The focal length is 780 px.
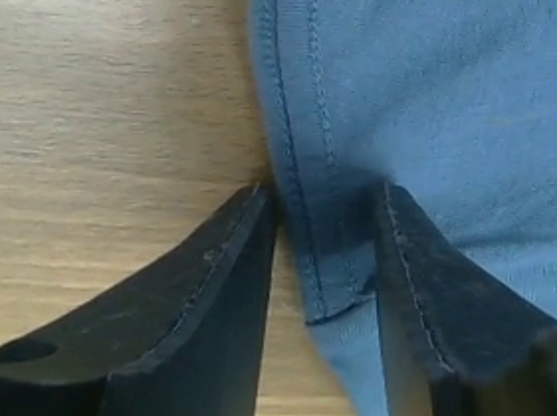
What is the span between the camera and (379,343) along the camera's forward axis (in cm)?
7.6

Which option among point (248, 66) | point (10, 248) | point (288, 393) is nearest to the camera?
point (248, 66)

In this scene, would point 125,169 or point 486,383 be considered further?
point 125,169

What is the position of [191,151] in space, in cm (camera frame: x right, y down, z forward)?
(-1.6, -1.1, 14.7)

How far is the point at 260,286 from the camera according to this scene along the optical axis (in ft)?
0.32

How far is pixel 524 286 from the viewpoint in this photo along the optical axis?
0.16 meters

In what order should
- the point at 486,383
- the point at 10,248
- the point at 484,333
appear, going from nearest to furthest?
the point at 486,383 → the point at 484,333 → the point at 10,248

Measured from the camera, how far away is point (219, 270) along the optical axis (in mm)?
102

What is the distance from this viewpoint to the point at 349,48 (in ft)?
0.44

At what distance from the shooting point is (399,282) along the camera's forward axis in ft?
0.32

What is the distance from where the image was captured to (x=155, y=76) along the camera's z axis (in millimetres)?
139

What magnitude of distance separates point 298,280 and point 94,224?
42 millimetres

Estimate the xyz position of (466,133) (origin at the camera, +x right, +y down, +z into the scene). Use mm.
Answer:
(36, -14, 144)

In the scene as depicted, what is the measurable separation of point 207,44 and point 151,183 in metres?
0.03

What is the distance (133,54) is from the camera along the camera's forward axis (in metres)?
0.14

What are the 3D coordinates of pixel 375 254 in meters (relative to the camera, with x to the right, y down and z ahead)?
(0.013, 0.006, 0.105)

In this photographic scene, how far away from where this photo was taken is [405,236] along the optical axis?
0.11 metres

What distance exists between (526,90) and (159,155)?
0.07 m

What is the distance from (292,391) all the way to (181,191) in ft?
0.19

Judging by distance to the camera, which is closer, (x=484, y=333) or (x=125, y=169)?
(x=484, y=333)

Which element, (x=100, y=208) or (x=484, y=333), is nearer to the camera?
(x=484, y=333)

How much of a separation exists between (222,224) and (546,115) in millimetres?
66

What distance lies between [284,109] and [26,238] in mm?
58
